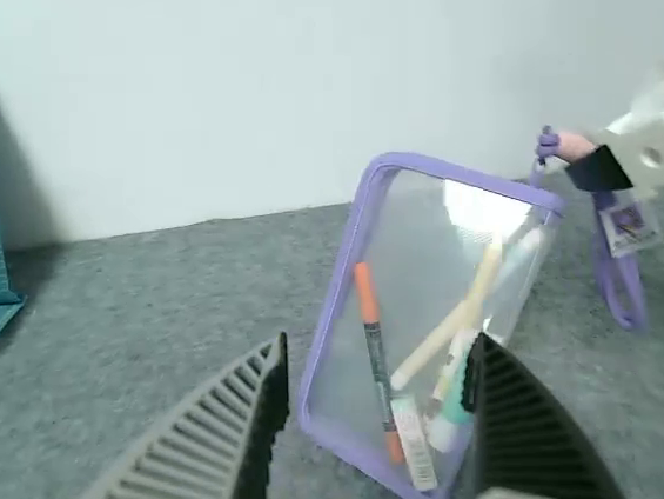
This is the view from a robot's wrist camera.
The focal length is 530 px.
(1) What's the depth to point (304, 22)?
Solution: about 50.7 cm
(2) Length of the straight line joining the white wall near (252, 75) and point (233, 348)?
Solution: about 26.7 cm
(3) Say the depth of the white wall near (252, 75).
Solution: about 53.0 cm
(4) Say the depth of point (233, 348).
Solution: about 46.2 cm
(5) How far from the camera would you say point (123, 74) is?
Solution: about 51.3 cm
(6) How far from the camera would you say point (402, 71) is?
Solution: about 54.6 cm
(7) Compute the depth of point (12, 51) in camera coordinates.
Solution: about 48.9 cm
